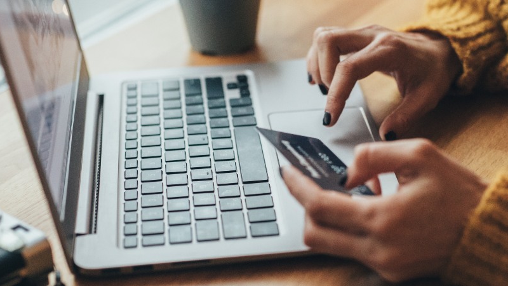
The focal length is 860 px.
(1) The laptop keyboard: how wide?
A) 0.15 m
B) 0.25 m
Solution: B) 0.25 m
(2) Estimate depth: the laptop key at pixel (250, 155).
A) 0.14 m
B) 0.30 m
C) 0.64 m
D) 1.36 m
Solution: D) 1.36 m
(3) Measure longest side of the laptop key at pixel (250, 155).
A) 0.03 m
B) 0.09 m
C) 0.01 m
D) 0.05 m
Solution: B) 0.09 m
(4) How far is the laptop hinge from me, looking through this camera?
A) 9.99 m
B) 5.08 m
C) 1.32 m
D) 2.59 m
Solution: C) 1.32 m
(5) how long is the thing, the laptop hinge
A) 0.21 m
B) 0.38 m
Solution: A) 0.21 m
